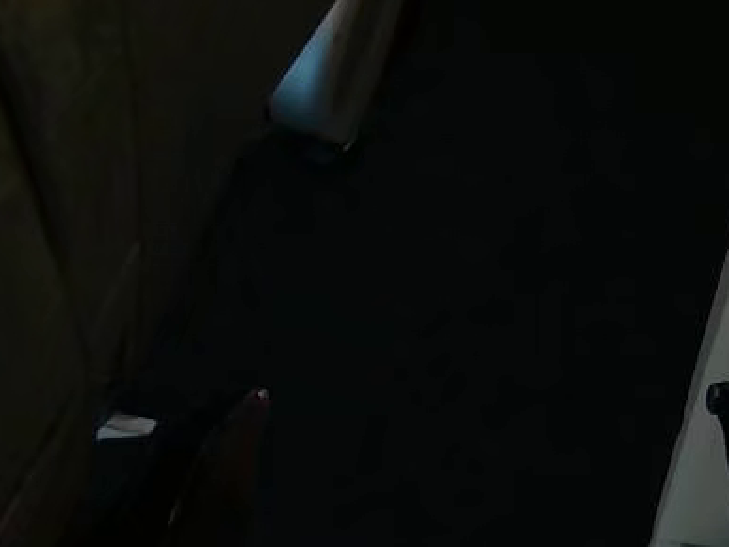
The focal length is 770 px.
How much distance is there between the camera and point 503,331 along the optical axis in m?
0.569

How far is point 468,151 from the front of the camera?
52.6cm

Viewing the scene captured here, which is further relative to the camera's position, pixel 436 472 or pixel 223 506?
pixel 436 472

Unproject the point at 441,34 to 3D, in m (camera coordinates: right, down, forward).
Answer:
(0.051, -0.157, 0.499)

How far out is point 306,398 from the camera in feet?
1.930

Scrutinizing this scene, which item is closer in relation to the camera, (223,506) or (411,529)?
(223,506)

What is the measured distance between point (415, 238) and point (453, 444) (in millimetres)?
170

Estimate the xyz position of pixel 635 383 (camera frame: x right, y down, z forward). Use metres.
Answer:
(0.208, 0.084, 0.579)

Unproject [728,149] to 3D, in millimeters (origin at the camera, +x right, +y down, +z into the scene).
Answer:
(252, -85, 517)

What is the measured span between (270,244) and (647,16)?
300mm

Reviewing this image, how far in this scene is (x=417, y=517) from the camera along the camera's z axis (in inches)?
24.51

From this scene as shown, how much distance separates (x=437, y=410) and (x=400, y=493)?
0.080 metres

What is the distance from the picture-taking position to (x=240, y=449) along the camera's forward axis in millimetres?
97

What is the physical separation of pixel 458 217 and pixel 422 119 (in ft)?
0.244

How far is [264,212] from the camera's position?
540 mm

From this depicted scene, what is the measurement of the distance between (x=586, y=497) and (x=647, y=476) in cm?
5.0

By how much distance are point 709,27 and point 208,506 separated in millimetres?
508

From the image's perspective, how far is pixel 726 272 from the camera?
54.6cm

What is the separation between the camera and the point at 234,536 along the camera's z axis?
96mm

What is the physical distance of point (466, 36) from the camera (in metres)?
0.500
